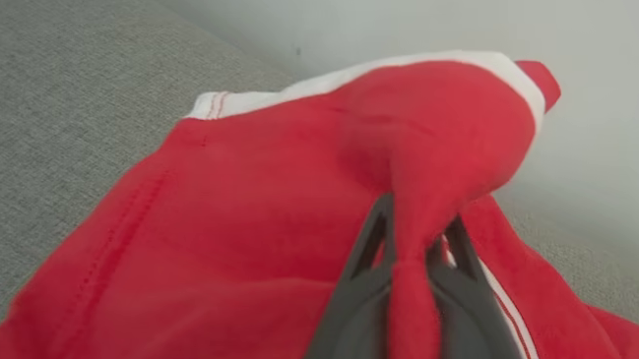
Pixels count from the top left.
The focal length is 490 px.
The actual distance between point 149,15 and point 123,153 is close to 76 mm.
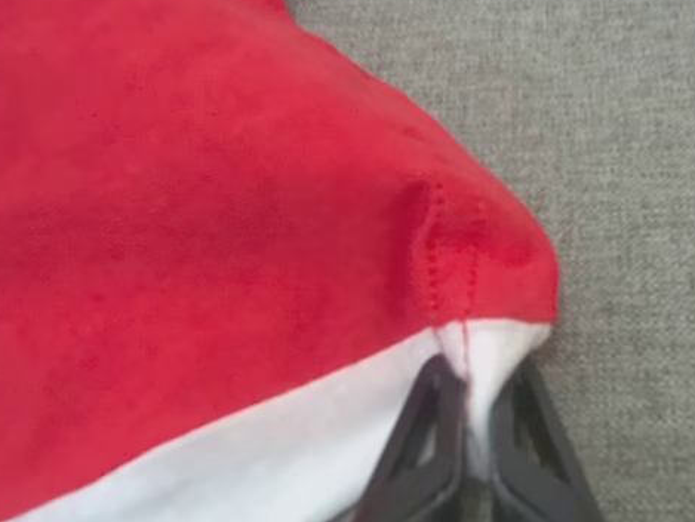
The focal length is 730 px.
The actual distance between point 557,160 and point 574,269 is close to 20 mm.
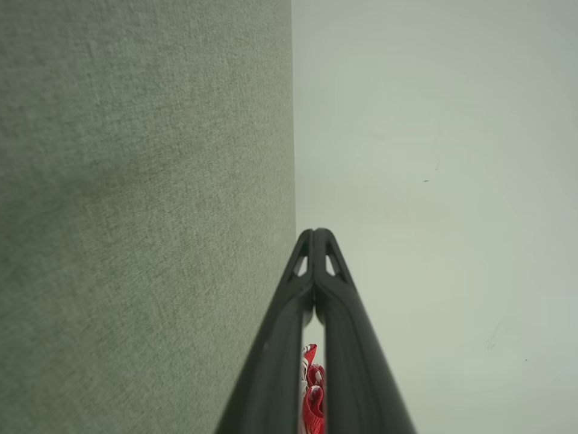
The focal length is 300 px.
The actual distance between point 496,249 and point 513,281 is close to 56 mm.
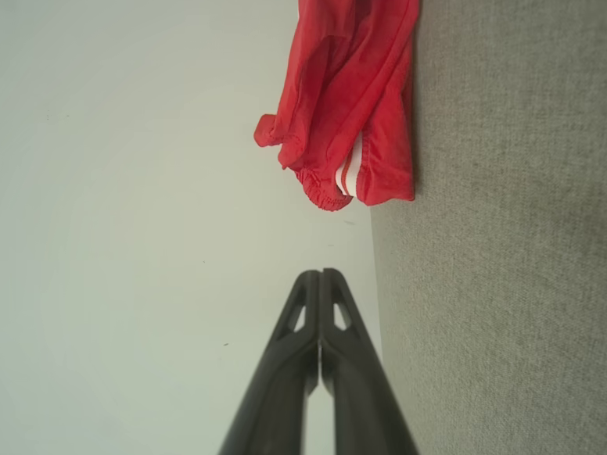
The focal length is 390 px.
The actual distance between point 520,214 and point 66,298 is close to 632 mm.
